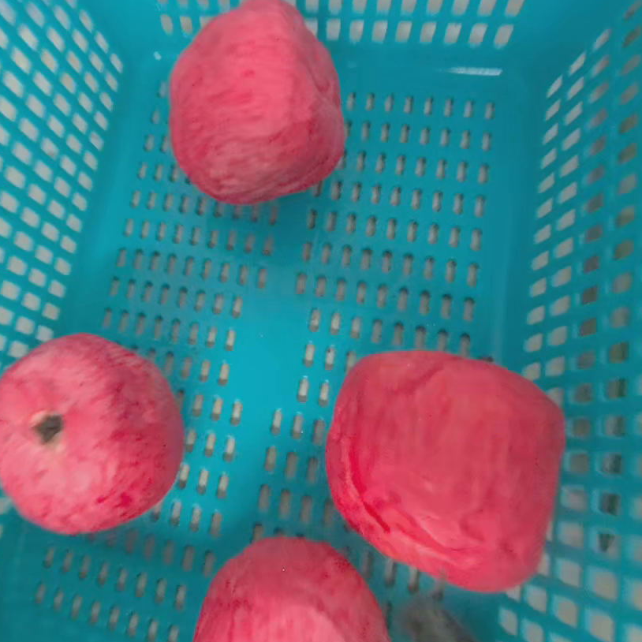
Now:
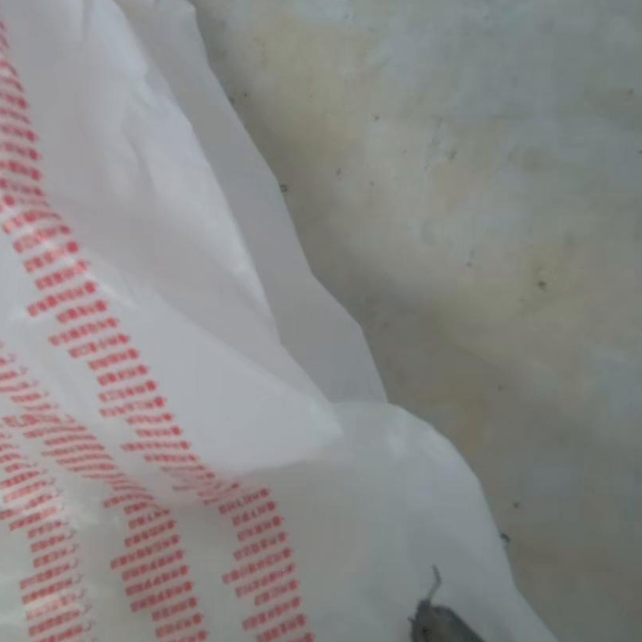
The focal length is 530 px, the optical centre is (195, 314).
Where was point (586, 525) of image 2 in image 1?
out of view
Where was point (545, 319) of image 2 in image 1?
out of view
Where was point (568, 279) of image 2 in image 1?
out of view
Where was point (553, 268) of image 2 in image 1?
out of view
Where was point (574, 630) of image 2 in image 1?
out of view
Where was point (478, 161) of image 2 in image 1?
out of view
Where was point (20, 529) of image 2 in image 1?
out of view
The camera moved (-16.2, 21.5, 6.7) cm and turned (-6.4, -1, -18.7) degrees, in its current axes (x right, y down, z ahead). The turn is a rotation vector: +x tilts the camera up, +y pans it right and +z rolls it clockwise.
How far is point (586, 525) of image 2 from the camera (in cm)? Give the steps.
Match in image 1: out of view, so can't triangulate
Depth by eye: about 13.7 cm
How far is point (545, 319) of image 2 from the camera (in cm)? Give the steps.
Match in image 1: out of view, so can't triangulate
Depth by eye: about 14.7 cm
